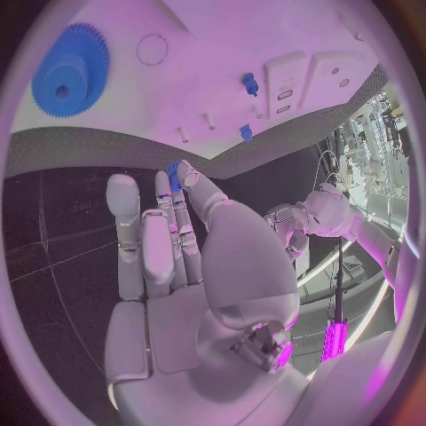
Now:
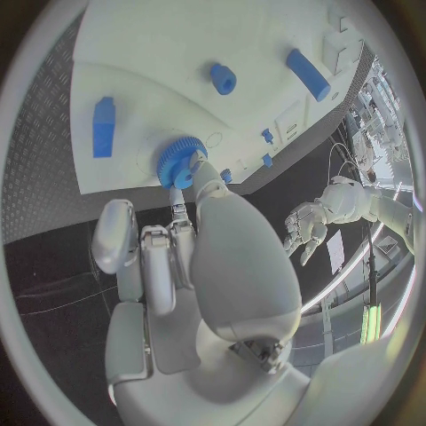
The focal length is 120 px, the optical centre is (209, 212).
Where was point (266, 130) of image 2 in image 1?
[250, 75]
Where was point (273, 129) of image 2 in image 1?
[261, 81]
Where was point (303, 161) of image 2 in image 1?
[285, 160]
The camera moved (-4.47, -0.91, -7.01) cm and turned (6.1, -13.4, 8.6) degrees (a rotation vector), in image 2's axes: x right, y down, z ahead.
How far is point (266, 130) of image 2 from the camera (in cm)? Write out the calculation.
Match in image 1: (250, 75)
Lens distortion: too large to triangulate
Depth ~ 16.6 cm
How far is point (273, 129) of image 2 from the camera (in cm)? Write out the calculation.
Match in image 1: (261, 81)
Lens distortion: too large to triangulate
Depth ~ 17.5 cm
